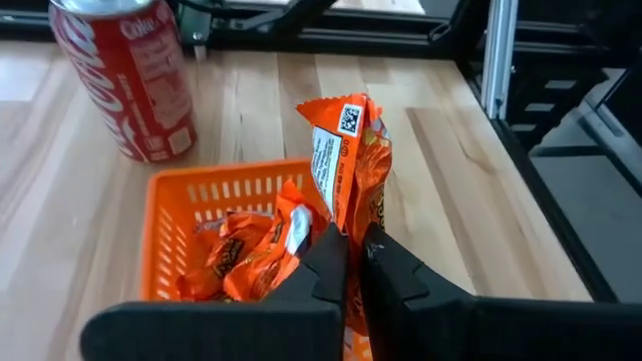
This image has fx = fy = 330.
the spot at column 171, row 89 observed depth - 219 mm
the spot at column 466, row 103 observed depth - 368 mm
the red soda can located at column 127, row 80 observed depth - 195 mm
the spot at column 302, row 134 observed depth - 306 mm
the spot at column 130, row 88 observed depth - 199 mm
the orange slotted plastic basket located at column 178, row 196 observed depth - 203 mm
